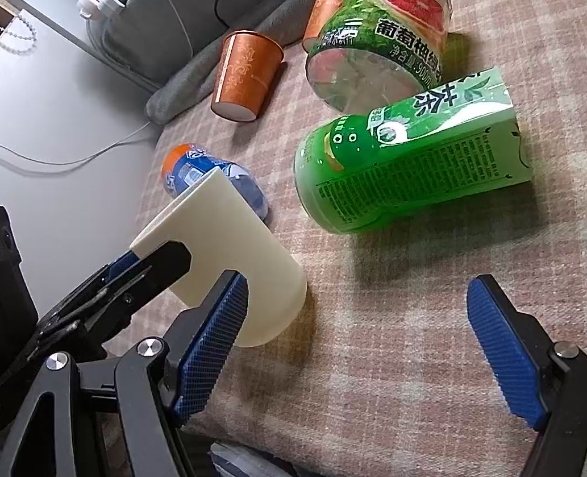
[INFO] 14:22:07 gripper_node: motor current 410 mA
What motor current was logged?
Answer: The logged motor current was 410 mA.
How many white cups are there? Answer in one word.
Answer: One
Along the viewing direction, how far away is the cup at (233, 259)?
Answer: 17.5 cm
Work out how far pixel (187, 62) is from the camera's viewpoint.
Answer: 50.1 cm
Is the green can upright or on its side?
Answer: On its side
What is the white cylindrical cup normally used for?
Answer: It is normally used for holding drinks.
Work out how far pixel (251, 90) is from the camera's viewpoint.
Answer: 32.5 cm
